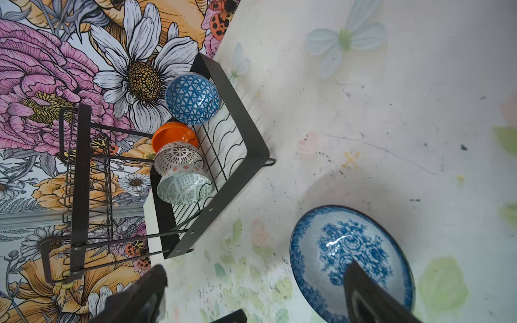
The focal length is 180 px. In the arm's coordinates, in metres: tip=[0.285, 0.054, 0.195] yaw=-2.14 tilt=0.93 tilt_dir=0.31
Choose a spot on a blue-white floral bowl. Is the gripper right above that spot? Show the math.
Blue-white floral bowl: at (336, 236)
Spot straight below the gripper: (354, 224)
Gap right in the picture ≈ -0.024 m
Gap up in the picture ≈ -0.019 m
Picture right, in the arm's axes = (cos(yaw), sin(yaw)) = (cos(-2.14), sin(-2.14)) = (-0.539, -0.842)
Picture up, in the arm's axes = (-sin(yaw), cos(yaw)) = (0.842, -0.539)
Move = gap right × picture right + gap up × picture up = -0.024 × (-0.539, -0.842) + (-0.019) × (0.842, -0.539) = (-0.003, 0.030) m
Goal = tip + move = (0.285, 0.054) + (-0.003, 0.030) = (0.282, 0.084) m
Distance to move = √((-0.003)² + 0.030²) = 0.030 m
Lined up (within 0.02 m)? 0.030 ≥ 0.02, so no
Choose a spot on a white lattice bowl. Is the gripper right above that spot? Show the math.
White lattice bowl: at (176, 153)
Spot straight below the gripper: (354, 224)
Gap right in the picture ≈ -0.335 m
Gap up in the picture ≈ 0.110 m
Picture right, in the arm's axes = (cos(yaw), sin(yaw)) = (cos(-2.14), sin(-2.14)) = (-0.539, -0.842)
Picture up, in the arm's axes = (-sin(yaw), cos(yaw)) = (0.842, -0.539)
Move = gap right × picture right + gap up × picture up = -0.335 × (-0.539, -0.842) + 0.110 × (0.842, -0.539) = (0.273, 0.223) m
Goal = tip + move = (0.285, 0.054) + (0.273, 0.223) = (0.558, 0.277) m
Distance to move = √(0.273² + 0.223²) = 0.353 m
Lined up (within 0.02 m)? 0.353 ≥ 0.02, so no
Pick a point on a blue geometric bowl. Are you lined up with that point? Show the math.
Blue geometric bowl: at (192, 94)
Spot straight below the gripper: (354, 224)
Gap right in the picture ≈ -0.297 m
Gap up in the picture ≈ 0.228 m
Picture right, in the arm's axes = (cos(yaw), sin(yaw)) = (cos(-2.14), sin(-2.14)) = (-0.539, -0.842)
Picture up, in the arm's axes = (-sin(yaw), cos(yaw)) = (0.842, -0.539)
Move = gap right × picture right + gap up × picture up = -0.297 × (-0.539, -0.842) + 0.228 × (0.842, -0.539) = (0.352, 0.127) m
Goal = tip + move = (0.285, 0.054) + (0.352, 0.127) = (0.637, 0.181) m
Distance to move = √(0.352² + 0.127²) = 0.374 m
Lined up (within 0.02 m)? 0.374 ≥ 0.02, so no
